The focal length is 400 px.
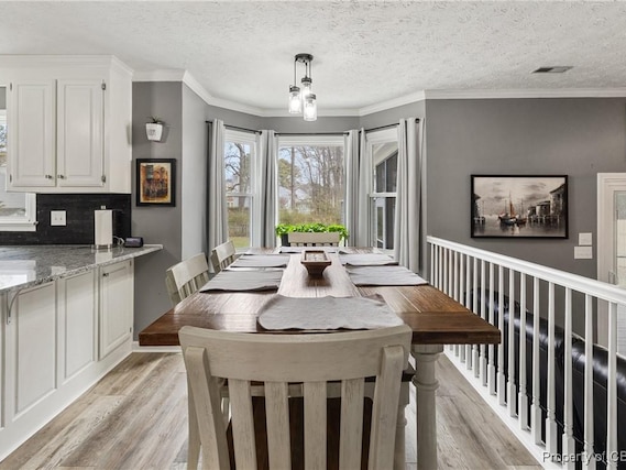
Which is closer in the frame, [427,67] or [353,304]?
[353,304]

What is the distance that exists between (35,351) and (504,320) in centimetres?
280

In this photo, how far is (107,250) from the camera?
3250 millimetres

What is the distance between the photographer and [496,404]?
247 cm

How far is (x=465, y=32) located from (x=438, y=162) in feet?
5.16

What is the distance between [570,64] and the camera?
3511mm

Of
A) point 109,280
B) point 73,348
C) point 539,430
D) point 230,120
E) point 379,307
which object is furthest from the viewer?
point 230,120

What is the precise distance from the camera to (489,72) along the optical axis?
3.69 meters

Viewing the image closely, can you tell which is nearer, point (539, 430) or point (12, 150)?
point (539, 430)

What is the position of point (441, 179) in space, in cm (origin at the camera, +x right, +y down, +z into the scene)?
(139, -59, 428)

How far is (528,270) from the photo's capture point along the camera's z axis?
2.04 meters

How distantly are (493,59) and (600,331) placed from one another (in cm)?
299

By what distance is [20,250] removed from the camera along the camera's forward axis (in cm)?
318

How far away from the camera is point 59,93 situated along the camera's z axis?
3255mm

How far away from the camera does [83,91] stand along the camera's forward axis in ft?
10.7

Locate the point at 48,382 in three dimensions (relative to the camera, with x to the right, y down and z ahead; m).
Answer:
(-1.60, 0.89, 2.38)

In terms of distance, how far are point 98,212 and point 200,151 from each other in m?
1.29

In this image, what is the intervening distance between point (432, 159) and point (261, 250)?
2.15m

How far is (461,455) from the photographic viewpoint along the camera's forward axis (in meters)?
2.04

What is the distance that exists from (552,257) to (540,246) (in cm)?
17

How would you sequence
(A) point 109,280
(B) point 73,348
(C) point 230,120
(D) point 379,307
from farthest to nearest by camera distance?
(C) point 230,120 > (A) point 109,280 > (B) point 73,348 > (D) point 379,307

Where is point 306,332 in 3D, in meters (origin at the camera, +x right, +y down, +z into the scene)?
(-0.02, 0.29, 1.17)

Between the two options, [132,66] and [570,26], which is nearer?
[570,26]
